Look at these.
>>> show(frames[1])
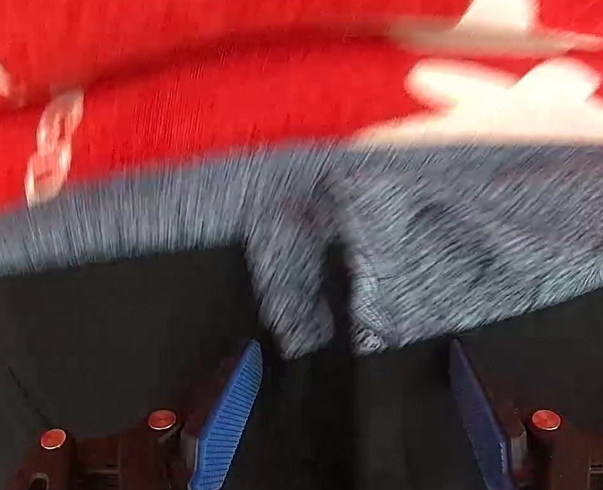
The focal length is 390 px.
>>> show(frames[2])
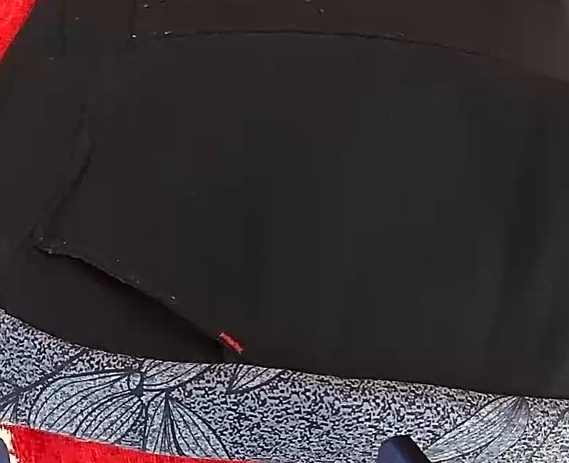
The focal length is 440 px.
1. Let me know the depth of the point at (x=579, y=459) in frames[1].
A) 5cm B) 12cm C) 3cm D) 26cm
A
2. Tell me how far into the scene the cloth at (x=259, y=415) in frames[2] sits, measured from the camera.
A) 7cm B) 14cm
B
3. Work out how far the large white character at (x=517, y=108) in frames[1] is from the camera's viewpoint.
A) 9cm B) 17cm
B
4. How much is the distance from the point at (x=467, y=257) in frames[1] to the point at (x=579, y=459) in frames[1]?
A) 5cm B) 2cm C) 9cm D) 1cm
C
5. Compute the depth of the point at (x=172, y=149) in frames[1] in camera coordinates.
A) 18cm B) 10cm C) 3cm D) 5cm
A
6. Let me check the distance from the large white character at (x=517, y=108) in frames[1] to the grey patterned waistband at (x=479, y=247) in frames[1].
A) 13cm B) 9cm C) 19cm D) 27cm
B
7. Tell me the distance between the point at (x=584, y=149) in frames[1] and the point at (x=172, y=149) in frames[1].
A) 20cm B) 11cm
A
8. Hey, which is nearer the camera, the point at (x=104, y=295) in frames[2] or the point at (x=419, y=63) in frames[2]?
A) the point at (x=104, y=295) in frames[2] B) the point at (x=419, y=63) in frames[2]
A
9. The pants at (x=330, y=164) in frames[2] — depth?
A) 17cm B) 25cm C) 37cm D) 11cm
A
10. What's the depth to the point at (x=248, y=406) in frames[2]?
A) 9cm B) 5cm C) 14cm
C
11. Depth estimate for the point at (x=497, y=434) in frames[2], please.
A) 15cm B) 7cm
A
